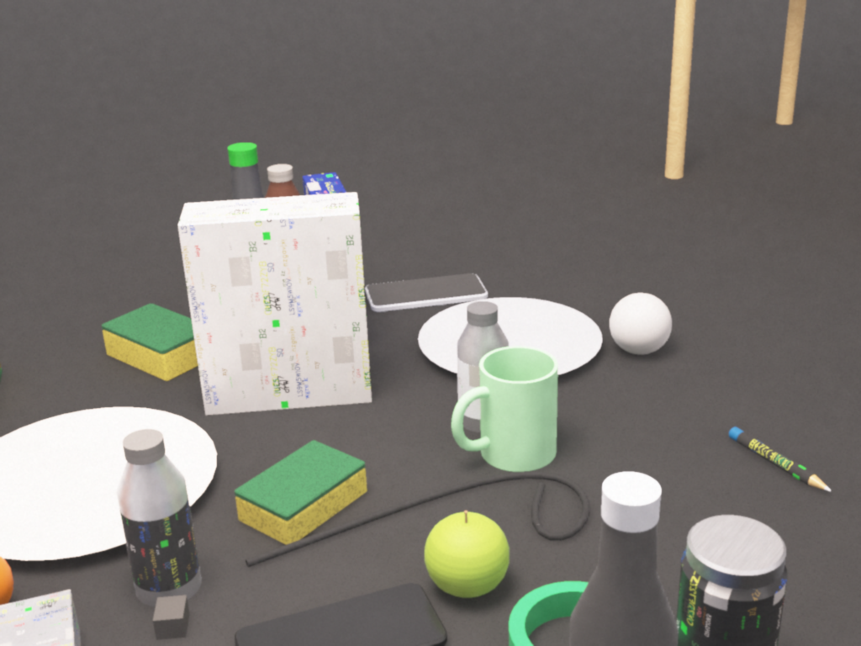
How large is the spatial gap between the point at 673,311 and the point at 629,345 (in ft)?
0.476

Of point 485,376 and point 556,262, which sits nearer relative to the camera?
point 485,376

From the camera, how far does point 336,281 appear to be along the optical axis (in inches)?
41.28

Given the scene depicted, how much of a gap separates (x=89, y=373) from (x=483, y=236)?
22.88 inches

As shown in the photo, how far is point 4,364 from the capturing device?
3.987 feet

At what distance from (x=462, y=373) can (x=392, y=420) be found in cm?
9.4

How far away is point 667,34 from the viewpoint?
2700mm

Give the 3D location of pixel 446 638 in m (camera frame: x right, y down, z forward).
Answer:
(0.011, 0.230, 0.789)

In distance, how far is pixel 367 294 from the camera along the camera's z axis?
1335 mm

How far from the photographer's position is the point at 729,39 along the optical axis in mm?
2614

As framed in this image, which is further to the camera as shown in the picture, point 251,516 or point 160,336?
point 160,336

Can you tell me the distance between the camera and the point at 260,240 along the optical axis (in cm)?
102.2

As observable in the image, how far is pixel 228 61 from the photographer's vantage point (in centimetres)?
258.3

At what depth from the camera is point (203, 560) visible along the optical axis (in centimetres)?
89.0

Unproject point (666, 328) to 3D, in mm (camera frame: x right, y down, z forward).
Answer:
(252, 6, 1155)

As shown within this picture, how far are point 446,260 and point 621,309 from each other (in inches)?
13.54

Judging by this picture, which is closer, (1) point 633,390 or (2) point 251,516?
(2) point 251,516
